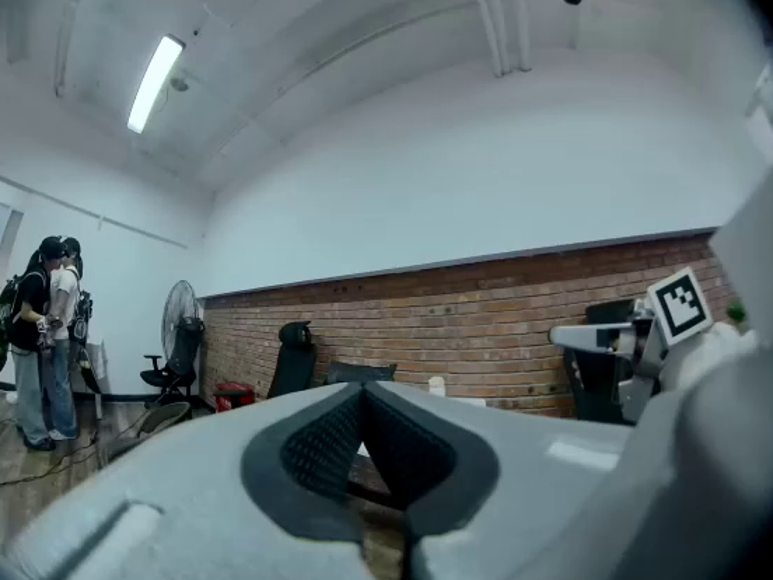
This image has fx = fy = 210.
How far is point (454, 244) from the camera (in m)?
0.966
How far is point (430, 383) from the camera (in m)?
0.862
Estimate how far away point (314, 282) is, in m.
1.436
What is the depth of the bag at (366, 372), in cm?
91.4
